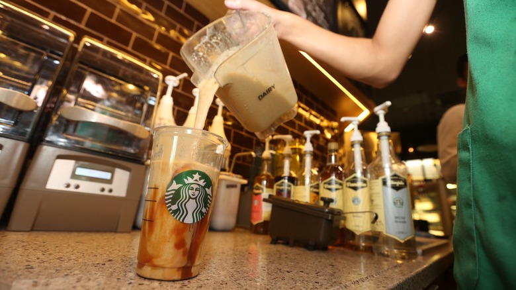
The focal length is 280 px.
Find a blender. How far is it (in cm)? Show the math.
Pixel: (92, 147)
Endpoints: (60, 229), (126, 54)
Apparent span = √((126 − 60)² + (229 − 54)²) = 187 px
True span ≈ 38.6 cm
Distance = focal length × true span ÷ apparent span = 280 × 38.6 ÷ 187 = 57.8 cm
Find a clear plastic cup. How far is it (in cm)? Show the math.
Pixel: (178, 201)
Endpoints: (164, 279), (192, 128)
Apparent span = √((192 − 164)² + (279 − 128)²) = 154 px
True span ≈ 18.4 cm
Distance = focal length × true span ÷ apparent span = 280 × 18.4 ÷ 154 = 33.5 cm
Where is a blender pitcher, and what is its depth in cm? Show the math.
Pixel: (244, 69)
Endpoints: (212, 23), (281, 122)
Apparent span = √((281 − 212)² + (122 − 23)²) = 121 px
True span ≈ 21.1 cm
Distance = focal length × true span ÷ apparent span = 280 × 21.1 ÷ 121 = 48.8 cm
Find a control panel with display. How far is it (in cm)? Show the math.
Pixel: (88, 178)
Endpoints: (50, 174), (128, 183)
Apparent span = √((128 − 50)² + (183 − 174)²) = 79 px
True span ≈ 15.6 cm
Distance = focal length × true span ÷ apparent span = 280 × 15.6 ÷ 79 = 55.3 cm
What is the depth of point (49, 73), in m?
0.58
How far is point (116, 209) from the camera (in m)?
0.59
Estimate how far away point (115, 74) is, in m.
0.67
